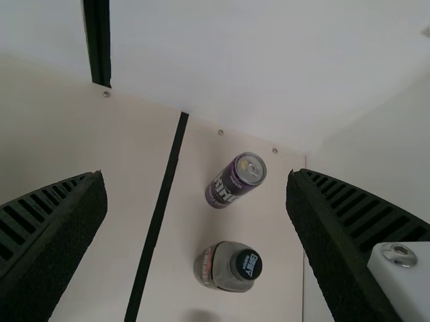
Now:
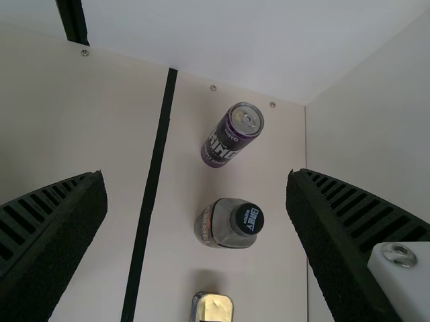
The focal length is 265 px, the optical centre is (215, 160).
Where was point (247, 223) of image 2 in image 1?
[246, 268]
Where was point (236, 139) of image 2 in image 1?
[239, 186]
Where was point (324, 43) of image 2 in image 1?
[324, 102]
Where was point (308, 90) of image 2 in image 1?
[308, 141]
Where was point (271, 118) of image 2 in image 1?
[273, 165]
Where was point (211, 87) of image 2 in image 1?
[219, 131]
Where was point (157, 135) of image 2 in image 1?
[165, 174]
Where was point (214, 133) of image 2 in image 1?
[219, 178]
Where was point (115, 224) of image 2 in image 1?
[119, 258]
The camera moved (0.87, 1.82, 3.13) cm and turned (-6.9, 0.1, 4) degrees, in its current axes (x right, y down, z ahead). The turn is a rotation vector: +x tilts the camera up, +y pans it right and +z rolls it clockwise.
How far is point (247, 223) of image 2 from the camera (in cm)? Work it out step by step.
Same point in image 1: (246, 268)
Lens distortion: small
With the camera's turn undone = (246, 268) rotated by (6.9, -0.1, -4) degrees = (250, 230)
Disparity in y = 230 − 223 = 7 px, too small to triangulate
Estimated depth ≈ 31.4 cm
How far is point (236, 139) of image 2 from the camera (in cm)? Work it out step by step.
Same point in image 1: (239, 186)
Lens distortion: small
With the camera's turn undone = (239, 186) rotated by (6.9, -0.1, -4) degrees = (239, 152)
Disparity in y = 152 − 139 = 13 px
Pixels from centre = 152 − 160 = -8 px
Depth = (focal length × move down − pixels from centre × move ahead) / disparity = (265 × 1.82 − (-8) × 3.13) / 13 = (482.3 − (-25.04)) / 13 = 507.34 / 13 = 39.0 cm
